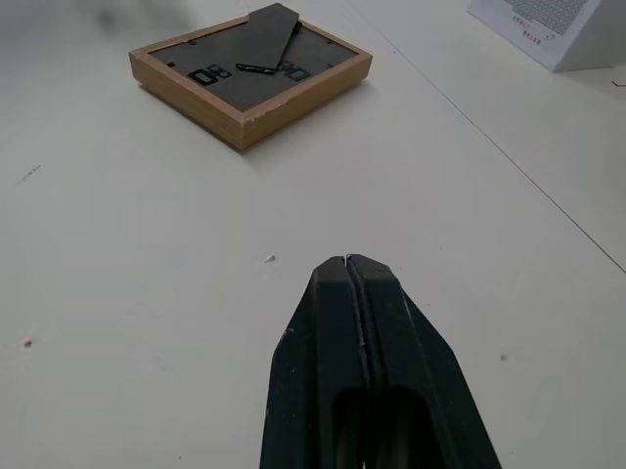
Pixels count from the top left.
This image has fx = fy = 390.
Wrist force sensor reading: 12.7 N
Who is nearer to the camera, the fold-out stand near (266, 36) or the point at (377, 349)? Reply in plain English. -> When the fold-out stand near (266, 36) and the point at (377, 349) are compared by distance to the camera, the closer is the point at (377, 349).
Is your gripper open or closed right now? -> closed
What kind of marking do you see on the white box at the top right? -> small grey and reddish printing
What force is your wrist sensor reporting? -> 12.7 N
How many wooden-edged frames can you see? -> one
